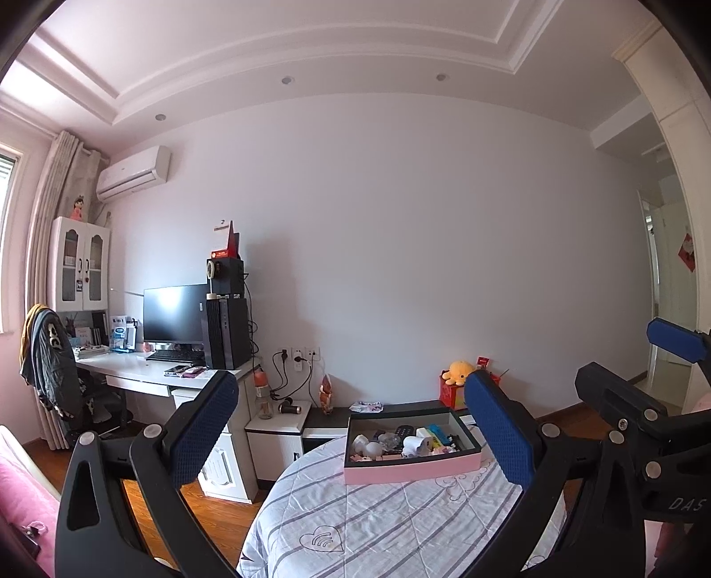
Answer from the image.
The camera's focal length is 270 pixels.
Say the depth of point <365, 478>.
1.5 ft
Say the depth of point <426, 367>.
5.3 ft
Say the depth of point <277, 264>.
5.4 ft
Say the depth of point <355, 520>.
1.1 ft
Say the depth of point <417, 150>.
5.4 ft
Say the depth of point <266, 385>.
4.4 ft
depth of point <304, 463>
1.7 ft
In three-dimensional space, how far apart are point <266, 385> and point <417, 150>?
5.7 ft
